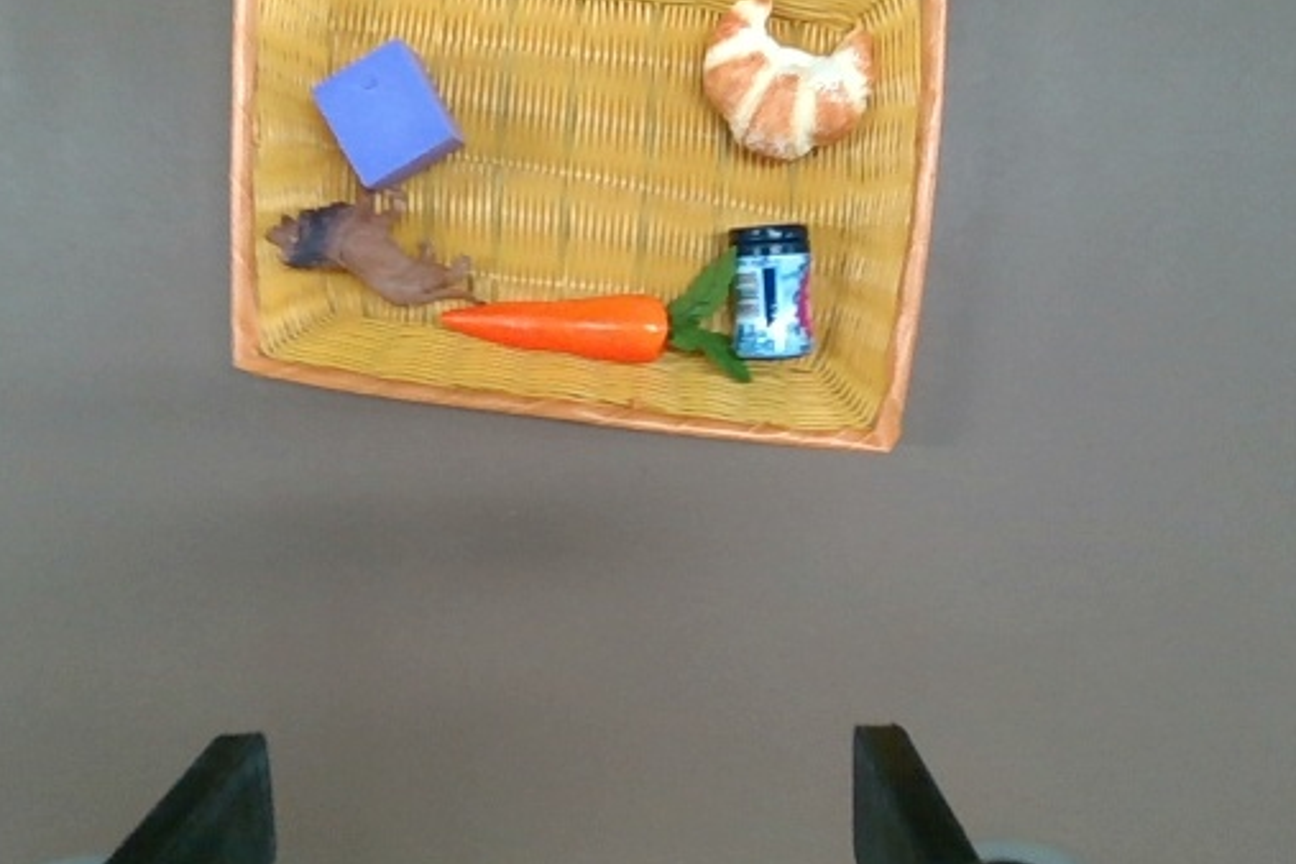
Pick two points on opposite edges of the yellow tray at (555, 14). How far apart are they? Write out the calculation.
Physical span: about 39.7 cm
Edge pixels: (233, 123), (932, 197)
Apparent span = sqrt((932 - 233)^2 + (197 - 123)^2) = 703 px
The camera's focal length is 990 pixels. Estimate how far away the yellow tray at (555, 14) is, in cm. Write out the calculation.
Distance = focal length * physical span / apparent span = 990 * 39.7 / 703 = 55.9 cm
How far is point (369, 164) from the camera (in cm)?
56.3
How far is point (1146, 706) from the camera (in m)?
0.660
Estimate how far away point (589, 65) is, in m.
0.613
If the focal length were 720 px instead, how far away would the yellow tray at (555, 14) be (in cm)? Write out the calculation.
Distance = focal length * physical span / apparent span = 720 * 39.7 / 703 = 40.7 cm
